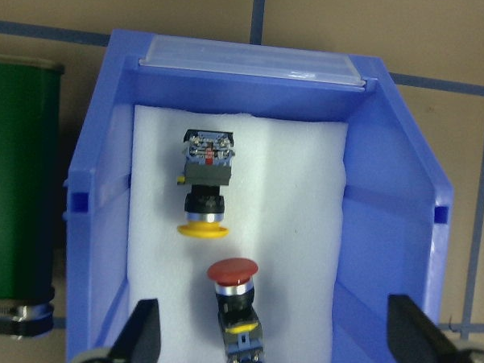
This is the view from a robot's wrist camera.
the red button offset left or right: left 0.9 inches
